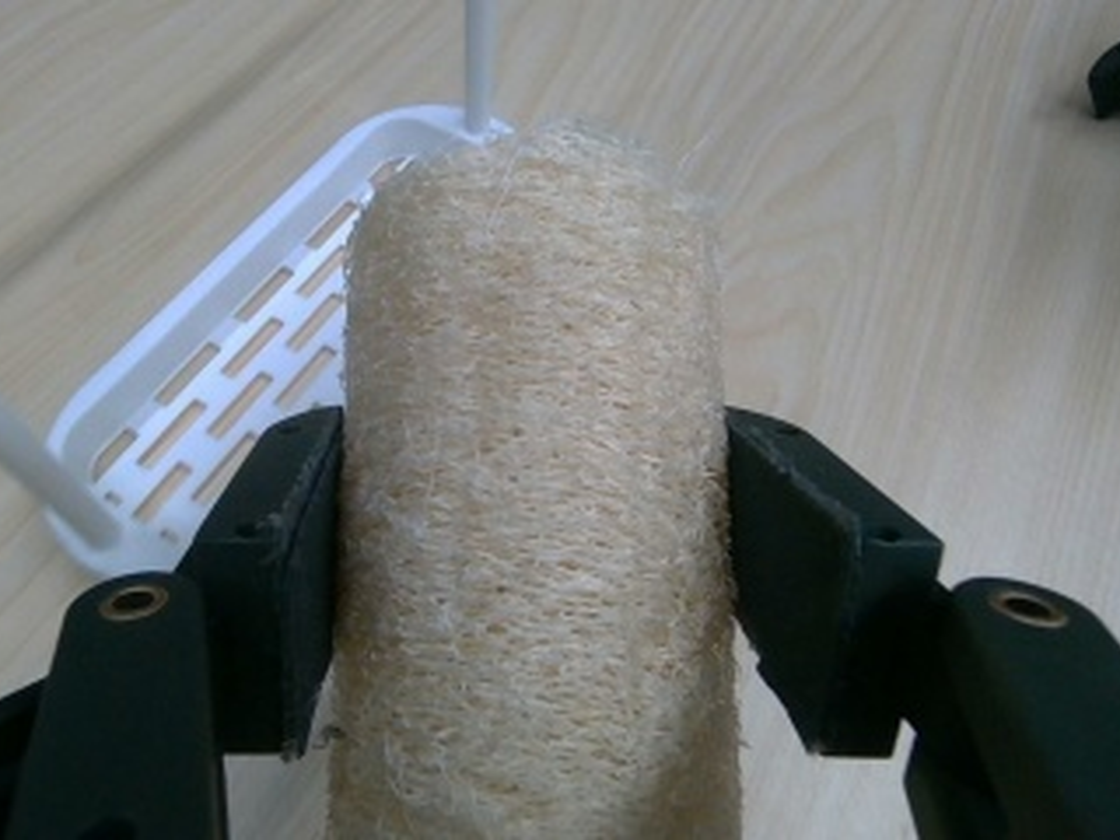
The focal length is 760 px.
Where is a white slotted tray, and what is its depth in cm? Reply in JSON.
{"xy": [229, 365], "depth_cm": 20.4}
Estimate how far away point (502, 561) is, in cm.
7.6
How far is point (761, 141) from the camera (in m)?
0.256
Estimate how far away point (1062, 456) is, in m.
0.196
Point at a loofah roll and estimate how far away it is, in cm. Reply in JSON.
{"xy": [537, 670], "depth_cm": 7.3}
